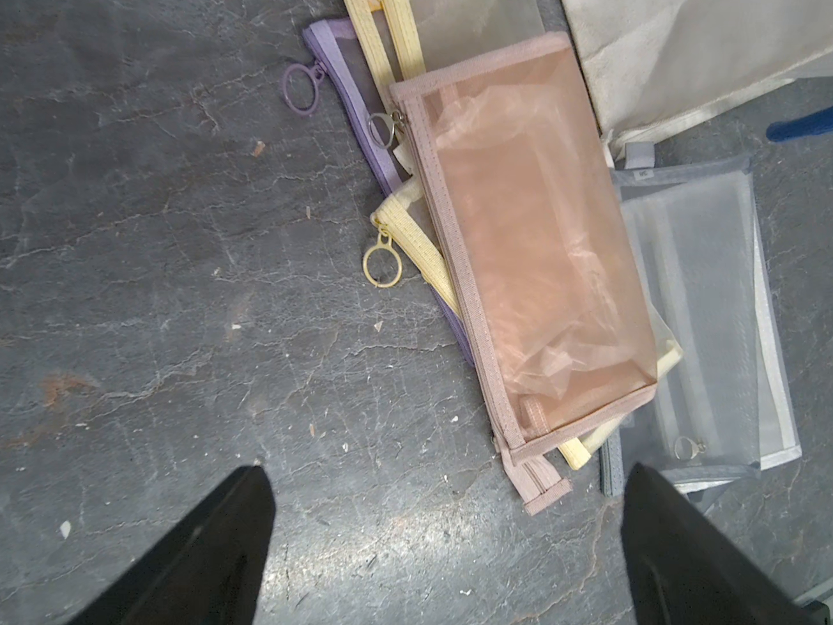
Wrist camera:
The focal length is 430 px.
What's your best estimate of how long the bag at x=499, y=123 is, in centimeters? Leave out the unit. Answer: 22.2
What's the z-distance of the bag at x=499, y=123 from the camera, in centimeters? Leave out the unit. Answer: 26.2
